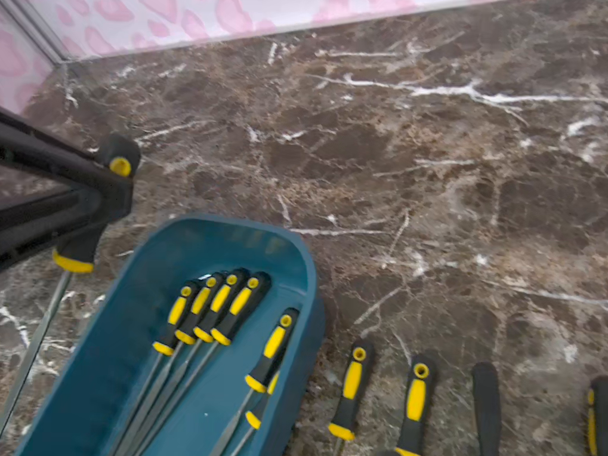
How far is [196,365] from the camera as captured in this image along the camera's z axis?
31.6 centimetres

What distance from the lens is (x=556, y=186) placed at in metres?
0.305

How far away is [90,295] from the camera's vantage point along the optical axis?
40.5 centimetres

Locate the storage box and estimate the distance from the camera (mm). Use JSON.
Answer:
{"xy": [98, 387], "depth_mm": 294}

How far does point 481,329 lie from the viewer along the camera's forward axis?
0.874ft

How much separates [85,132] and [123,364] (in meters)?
0.402

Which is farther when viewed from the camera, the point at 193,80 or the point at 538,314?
the point at 193,80

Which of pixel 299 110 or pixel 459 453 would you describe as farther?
pixel 299 110

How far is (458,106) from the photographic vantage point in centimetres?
37.9

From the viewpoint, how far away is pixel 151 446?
0.958ft

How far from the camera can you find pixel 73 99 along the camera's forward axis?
2.164ft

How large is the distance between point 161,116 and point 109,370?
0.342 m

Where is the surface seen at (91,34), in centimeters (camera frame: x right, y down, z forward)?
(-37.8, -31.6, 72.4)

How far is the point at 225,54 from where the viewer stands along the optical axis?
56.9 cm

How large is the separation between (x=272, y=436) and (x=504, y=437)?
0.446 feet

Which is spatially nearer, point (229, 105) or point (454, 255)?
point (454, 255)

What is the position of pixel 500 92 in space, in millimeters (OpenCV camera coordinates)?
(175, -111, 372)

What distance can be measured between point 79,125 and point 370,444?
0.590m
